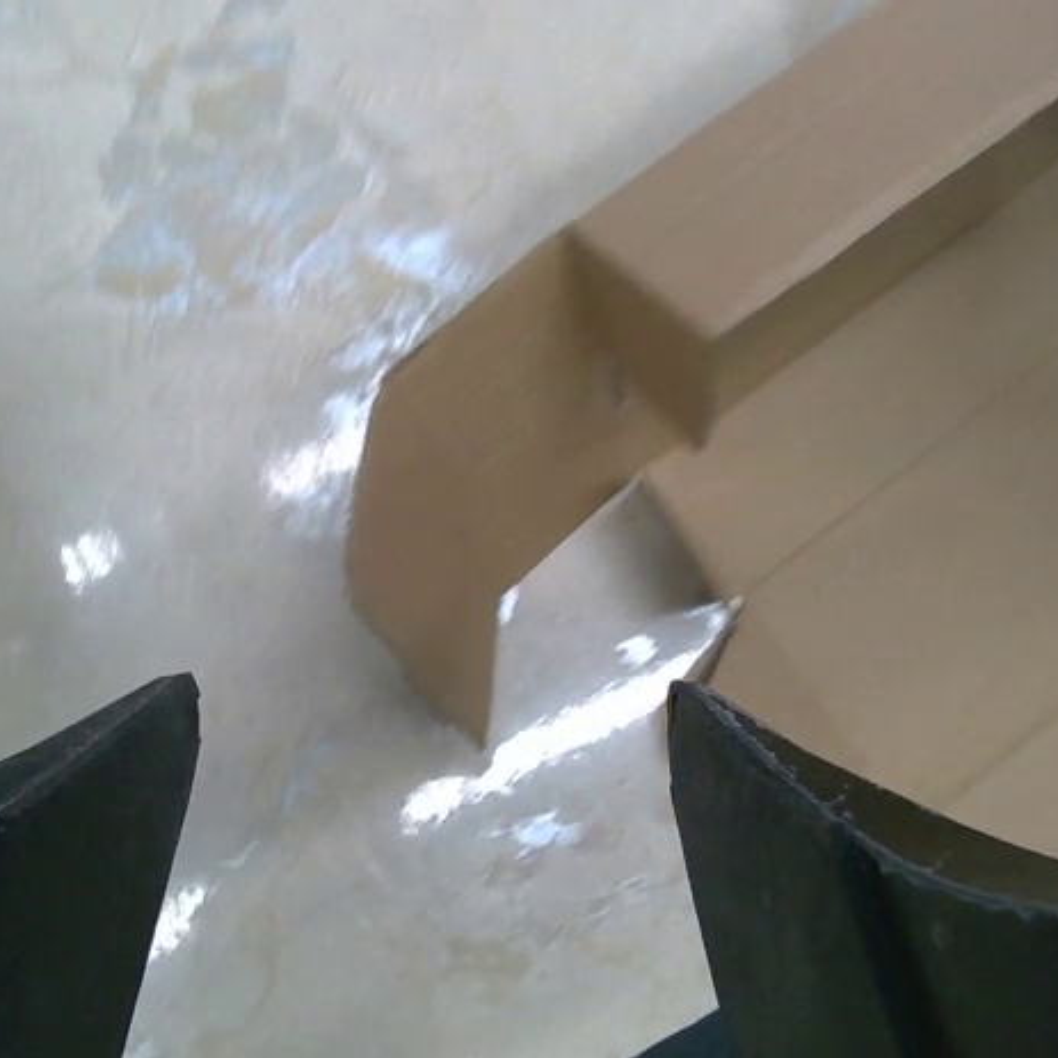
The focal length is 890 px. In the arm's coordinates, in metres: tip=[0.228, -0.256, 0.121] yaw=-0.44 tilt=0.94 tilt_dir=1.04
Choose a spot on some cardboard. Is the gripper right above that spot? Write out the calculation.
Cardboard: at (887, 286)
Spot straight below the gripper: (394, 676)
Error right in the picture: about 0.152 m
Error up in the picture: about 0.121 m
Picture right, in the arm's axes = (cos(yaw), sin(yaw)) = (cos(-0.44), sin(-0.44)) = (0.905, -0.426)
Picture up, in the arm's axes = (-sin(yaw), cos(yaw)) = (0.426, 0.905)
Move = error right * picture right + error up * picture up = 0.152 * (0.905, -0.426) + 0.121 * (0.426, 0.905) = (0.189, 0.045) m
Goal = tip + move = (0.228, -0.256) + (0.189, 0.045) = (0.417, -0.211) m
Length of the move = sqrt(0.189^2 + 0.045^2) = 0.194 m
Lined up (within 0.02 m)? 0.194 >= 0.02, so no
